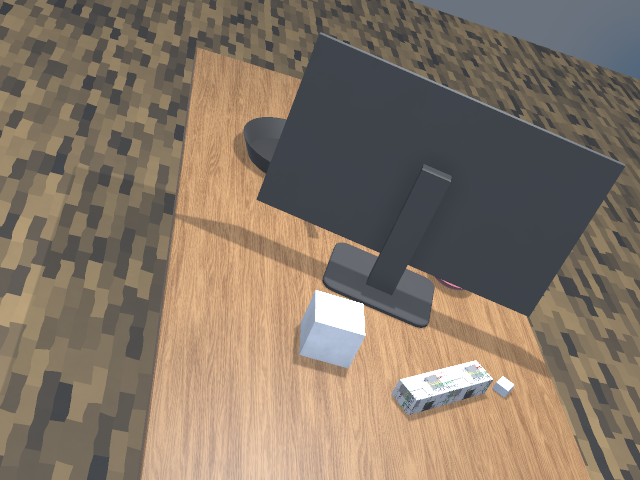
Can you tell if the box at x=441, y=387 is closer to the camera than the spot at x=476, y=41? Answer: Yep
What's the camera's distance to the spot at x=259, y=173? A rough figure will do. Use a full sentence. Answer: Judging by eye, the spot at x=259, y=173 is 6 ft from the camera.
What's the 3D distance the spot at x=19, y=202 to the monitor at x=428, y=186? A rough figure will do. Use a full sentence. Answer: Going straight from the spot at x=19, y=202 to the monitor at x=428, y=186 covers 5 ft.
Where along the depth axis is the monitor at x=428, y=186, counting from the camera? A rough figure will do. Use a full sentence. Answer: The depth at the monitor at x=428, y=186 is 5 ft.
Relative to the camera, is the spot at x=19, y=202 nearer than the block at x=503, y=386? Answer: Nope
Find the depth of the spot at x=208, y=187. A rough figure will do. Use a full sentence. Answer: The depth at the spot at x=208, y=187 is 6 ft.
